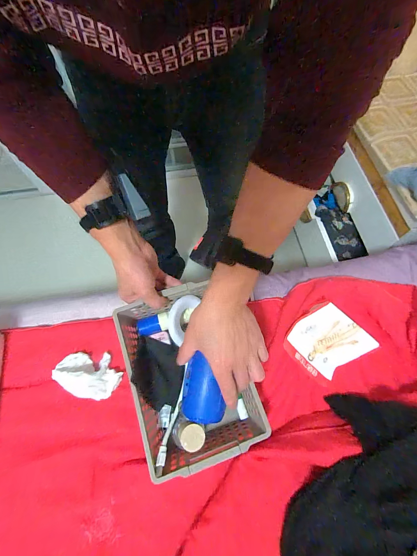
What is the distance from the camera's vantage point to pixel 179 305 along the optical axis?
45.6 cm

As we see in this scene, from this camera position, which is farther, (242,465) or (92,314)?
(92,314)

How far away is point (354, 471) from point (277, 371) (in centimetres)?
17.7

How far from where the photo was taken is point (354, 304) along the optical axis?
0.54m

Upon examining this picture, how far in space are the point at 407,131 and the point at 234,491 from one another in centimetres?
100.2

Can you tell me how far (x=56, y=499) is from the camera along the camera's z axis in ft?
1.34

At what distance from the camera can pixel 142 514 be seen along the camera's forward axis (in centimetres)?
40.1

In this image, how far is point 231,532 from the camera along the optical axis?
14.70 inches

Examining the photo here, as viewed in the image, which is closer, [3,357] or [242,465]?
[242,465]

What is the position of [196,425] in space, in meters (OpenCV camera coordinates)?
(-0.018, 0.229, 0.395)

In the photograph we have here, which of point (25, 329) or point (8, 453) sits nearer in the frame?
point (8, 453)

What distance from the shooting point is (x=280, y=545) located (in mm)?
365

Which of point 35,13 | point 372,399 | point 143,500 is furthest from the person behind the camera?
point 372,399

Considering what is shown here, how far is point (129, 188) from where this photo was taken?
36.2 centimetres

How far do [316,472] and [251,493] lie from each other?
107 mm

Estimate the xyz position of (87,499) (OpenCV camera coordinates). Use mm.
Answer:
(-191, 350, 402)

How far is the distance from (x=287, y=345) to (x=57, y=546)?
18.27 inches

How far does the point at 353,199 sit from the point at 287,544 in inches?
36.08

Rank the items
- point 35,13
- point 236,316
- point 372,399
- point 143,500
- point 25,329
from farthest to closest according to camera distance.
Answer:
point 25,329 → point 372,399 → point 143,500 → point 236,316 → point 35,13

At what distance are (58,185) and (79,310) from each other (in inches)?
11.31

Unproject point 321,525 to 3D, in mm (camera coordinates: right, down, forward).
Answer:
(165, 360, 371)

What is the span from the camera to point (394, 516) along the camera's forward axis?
0.36 meters

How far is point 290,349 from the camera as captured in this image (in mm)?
461
